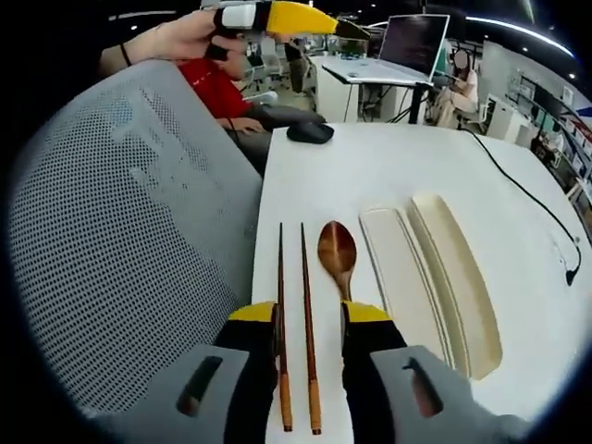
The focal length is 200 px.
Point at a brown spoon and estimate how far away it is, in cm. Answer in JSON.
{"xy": [338, 253], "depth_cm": 19.6}
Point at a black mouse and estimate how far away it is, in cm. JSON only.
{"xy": [305, 131], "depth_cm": 36.8}
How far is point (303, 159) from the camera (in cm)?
33.6
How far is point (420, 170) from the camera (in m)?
0.297
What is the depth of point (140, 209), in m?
0.110
